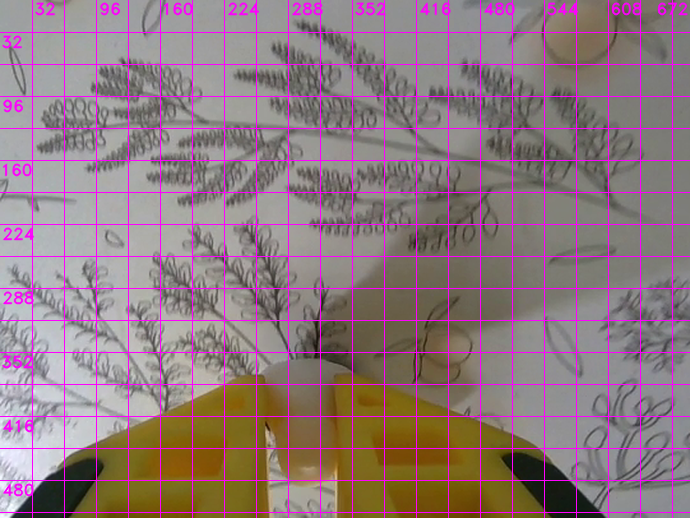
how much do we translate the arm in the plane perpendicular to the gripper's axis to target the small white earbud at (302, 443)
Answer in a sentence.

Depth aside, aligning with the small white earbud at (302, 443) needs a move of 0.0 cm right and 0.4 cm down.

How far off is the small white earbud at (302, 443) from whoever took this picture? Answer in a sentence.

The camera is separated from the small white earbud at (302, 443) by 8.9 cm.

